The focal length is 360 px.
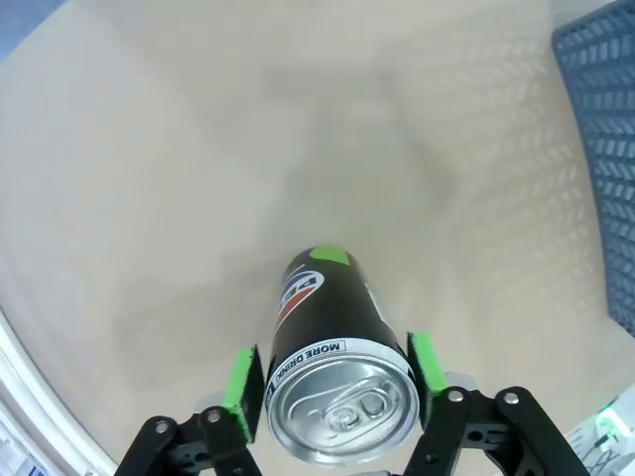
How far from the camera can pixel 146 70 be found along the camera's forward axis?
0.660ft

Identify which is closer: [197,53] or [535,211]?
[197,53]

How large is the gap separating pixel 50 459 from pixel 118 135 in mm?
392

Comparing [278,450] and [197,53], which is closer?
[197,53]

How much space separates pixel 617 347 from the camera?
0.912 feet

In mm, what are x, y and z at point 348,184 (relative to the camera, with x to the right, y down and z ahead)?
(19, -38, 227)

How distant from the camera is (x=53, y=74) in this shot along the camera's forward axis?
0.195m

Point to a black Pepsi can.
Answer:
(332,338)

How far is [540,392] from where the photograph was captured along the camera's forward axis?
0.284 metres

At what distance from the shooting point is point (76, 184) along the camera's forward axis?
0.716 ft

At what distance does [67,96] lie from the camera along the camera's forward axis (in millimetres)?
201

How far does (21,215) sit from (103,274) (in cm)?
9.4

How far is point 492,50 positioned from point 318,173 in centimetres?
15.1

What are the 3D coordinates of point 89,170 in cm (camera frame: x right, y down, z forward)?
(-16.2, -5.2, 21.6)

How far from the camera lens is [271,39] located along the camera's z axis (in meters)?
0.200

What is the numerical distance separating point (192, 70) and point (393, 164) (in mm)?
143

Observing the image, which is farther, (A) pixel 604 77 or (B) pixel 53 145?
(B) pixel 53 145

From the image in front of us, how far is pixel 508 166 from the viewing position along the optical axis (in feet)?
0.744
